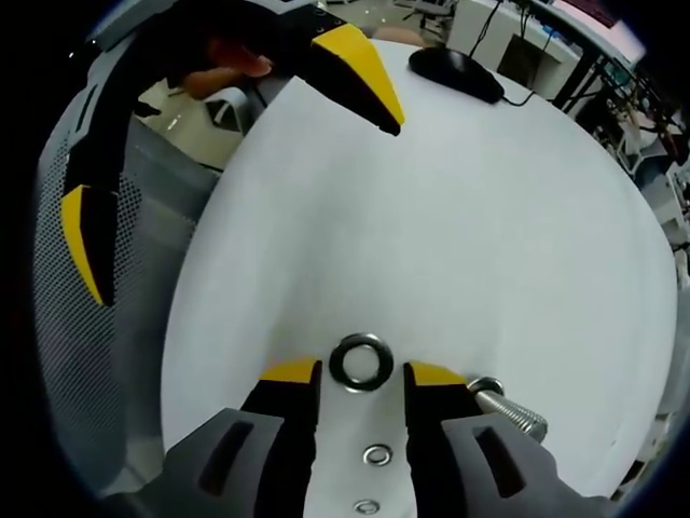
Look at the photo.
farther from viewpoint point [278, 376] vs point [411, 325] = Point [411, 325]
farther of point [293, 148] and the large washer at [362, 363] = Point [293, 148]
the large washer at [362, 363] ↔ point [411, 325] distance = 35 mm
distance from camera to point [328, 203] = 144 mm
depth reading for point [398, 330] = 125 mm
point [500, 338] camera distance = 120 mm
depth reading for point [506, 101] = 168 mm
